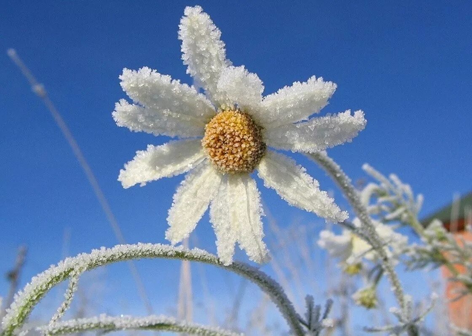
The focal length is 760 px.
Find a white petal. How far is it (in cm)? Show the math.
Pixel: (317, 133)
Edge pixels: (265, 142), (365, 123)
Span in the image = √((365 - 265)² + (142 - 123)²) = 102 px
Real span ≈ 1.4 cm
Distance from the camera = focal length × real span / span in the image = 760 × 1.4 / 102 = 10.4 cm
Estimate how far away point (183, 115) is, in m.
0.11
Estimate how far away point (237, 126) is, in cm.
11.2
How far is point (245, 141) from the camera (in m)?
0.11
